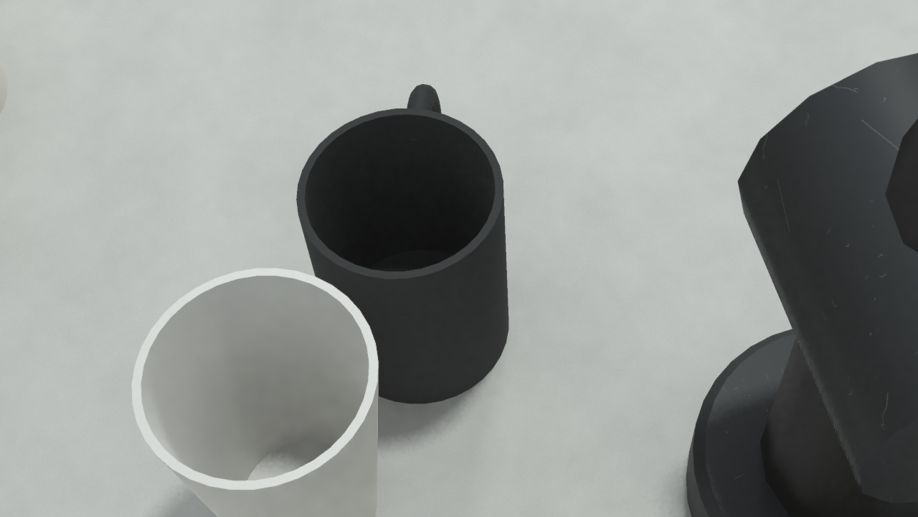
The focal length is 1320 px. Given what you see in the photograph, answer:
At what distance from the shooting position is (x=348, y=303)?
438mm

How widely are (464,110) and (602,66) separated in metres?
0.070

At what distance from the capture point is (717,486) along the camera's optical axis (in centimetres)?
47.9

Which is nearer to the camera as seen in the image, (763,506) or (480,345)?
(763,506)

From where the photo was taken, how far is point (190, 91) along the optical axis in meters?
0.635

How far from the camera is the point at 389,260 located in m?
0.574

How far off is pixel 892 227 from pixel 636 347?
21.5cm

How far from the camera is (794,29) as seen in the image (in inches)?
25.06

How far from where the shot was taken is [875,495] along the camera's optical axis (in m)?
0.369

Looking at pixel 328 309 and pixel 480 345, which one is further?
pixel 480 345

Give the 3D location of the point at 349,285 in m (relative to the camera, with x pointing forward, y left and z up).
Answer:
(0.471, 0.039, -0.010)

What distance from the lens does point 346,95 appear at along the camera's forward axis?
629 millimetres

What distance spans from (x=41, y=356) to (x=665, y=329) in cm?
26.4

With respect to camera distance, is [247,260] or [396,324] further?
[247,260]

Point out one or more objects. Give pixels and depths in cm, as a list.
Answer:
- cup [264,396]: 50.1 cm

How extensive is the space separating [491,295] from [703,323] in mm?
105

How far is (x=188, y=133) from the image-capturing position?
62.2 cm

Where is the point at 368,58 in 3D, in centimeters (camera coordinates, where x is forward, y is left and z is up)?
(64.1, 4.4, 9.7)
